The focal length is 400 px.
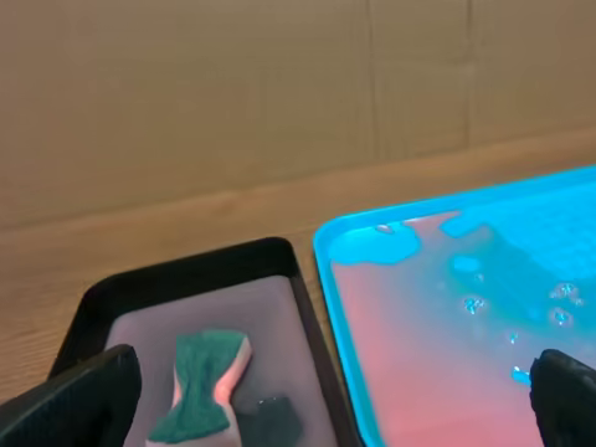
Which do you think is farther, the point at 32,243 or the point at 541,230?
the point at 32,243

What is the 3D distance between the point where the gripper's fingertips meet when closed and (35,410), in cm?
5.7

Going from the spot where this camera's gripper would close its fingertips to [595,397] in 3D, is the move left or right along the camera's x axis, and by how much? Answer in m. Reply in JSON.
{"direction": "right", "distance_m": 0.046}

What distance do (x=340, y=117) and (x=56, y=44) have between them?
0.367m

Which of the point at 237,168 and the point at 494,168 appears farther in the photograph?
the point at 237,168

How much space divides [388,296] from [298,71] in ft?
1.132

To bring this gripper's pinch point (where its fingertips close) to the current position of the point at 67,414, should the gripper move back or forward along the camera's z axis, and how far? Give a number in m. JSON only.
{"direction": "back", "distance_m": 0.020}

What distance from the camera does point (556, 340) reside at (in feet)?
0.896

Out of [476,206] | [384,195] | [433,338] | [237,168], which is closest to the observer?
[433,338]

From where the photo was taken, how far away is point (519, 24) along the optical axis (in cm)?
53.4

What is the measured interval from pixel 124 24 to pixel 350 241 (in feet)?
1.260

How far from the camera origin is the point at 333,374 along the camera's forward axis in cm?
26.3

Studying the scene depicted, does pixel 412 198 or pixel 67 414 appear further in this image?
pixel 412 198

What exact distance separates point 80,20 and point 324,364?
497 mm

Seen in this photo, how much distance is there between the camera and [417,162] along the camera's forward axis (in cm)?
58.6

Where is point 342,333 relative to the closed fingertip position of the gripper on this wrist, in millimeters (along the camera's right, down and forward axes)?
(27, 53, 222)

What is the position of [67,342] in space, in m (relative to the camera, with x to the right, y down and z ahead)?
(-0.177, 0.092, 0.328)

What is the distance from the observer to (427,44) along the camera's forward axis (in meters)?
0.541

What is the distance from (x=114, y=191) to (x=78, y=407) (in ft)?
1.919

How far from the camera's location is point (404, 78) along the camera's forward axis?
1.840 ft

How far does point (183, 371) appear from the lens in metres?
0.289

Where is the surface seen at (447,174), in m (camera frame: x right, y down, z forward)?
(0.206, -0.067, 0.536)

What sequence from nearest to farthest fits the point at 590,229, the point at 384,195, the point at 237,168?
the point at 590,229
the point at 384,195
the point at 237,168

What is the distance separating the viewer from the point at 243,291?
39.6 cm

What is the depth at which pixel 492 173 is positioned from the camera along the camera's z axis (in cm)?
51.5

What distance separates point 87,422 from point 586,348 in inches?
12.12

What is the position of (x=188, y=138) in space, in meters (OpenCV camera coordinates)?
(-0.152, -0.119, 0.582)
